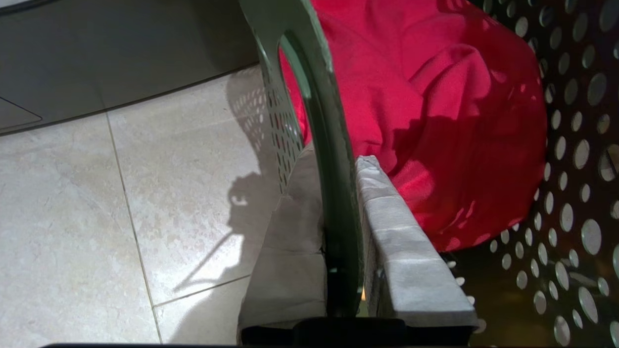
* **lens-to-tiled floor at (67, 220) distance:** 0.620 m
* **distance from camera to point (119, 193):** 0.645 m
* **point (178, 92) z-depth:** 0.703 m
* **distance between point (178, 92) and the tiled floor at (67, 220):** 0.339 m
